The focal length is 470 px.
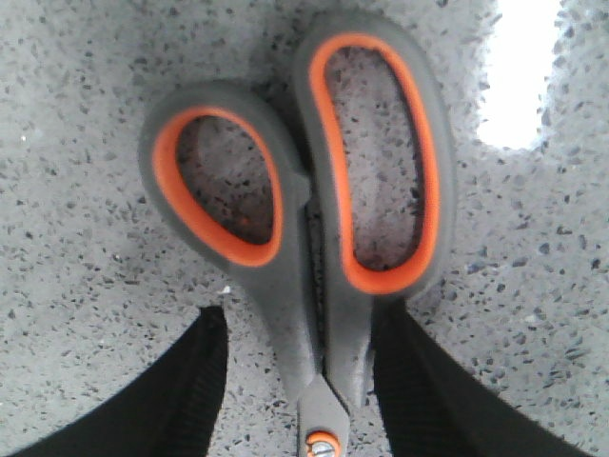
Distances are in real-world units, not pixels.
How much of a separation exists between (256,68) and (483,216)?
0.235 ft

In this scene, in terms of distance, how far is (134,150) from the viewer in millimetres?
136

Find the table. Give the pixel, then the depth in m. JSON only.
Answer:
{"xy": [76, 306], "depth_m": 0.160}

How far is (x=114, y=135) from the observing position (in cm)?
13.6

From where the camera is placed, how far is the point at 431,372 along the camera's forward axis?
0.277 ft

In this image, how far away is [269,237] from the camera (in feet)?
0.44

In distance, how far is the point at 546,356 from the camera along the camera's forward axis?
5.32 inches

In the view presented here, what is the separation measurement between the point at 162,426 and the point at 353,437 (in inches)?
4.23

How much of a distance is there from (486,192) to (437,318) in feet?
0.13

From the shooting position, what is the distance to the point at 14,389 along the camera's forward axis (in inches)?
7.02

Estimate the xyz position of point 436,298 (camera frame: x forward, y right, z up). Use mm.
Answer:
(135, 38, -26)

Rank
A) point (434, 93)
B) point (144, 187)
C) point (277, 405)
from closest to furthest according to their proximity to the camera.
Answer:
point (434, 93)
point (144, 187)
point (277, 405)

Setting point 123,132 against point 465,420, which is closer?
point 465,420

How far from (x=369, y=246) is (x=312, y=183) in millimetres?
25

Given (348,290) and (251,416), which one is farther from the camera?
(251,416)

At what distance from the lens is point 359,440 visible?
157 millimetres

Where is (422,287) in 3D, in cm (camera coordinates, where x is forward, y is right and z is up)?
(12.5, 3.1, -2.0)

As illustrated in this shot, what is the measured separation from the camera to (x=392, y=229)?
0.13m
